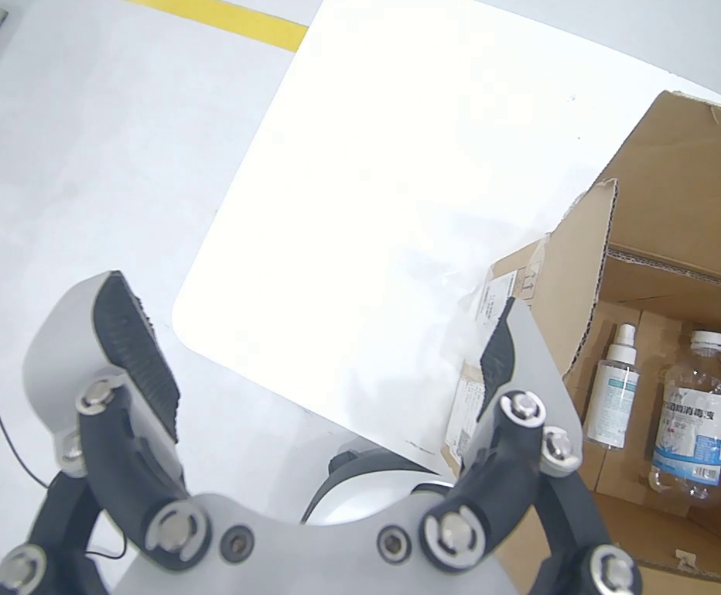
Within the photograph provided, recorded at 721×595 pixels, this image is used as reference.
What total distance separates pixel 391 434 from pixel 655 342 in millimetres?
330

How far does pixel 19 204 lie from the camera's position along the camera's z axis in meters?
1.072

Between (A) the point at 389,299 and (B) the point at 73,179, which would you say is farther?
(B) the point at 73,179

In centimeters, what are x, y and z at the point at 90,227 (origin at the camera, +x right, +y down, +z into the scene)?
(-85.5, -22.0, 107.0)

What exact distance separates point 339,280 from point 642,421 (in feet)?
1.279

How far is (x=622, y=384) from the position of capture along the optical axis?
1.385ft

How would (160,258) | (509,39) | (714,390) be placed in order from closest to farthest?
(714,390), (509,39), (160,258)

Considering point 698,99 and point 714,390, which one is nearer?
point 698,99

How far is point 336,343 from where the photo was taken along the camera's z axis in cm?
46.5

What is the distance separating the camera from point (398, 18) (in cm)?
49.3

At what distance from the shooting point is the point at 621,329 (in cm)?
44.0

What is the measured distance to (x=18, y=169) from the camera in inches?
42.57

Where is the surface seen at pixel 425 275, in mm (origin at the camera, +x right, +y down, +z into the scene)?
(81, -28, 471)

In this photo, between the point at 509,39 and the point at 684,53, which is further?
the point at 684,53

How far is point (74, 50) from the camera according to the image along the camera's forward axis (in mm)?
1113

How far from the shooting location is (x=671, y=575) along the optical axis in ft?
0.946

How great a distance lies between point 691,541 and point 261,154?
24.66 inches

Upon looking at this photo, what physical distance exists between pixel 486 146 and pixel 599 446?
0.385 m

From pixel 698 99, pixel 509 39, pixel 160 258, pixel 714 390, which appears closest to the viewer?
pixel 698 99

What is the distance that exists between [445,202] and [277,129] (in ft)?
0.797

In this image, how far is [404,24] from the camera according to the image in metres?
0.492

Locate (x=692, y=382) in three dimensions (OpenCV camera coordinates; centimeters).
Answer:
(35.1, 9.0, 40.7)

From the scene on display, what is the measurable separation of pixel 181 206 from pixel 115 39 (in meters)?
0.677
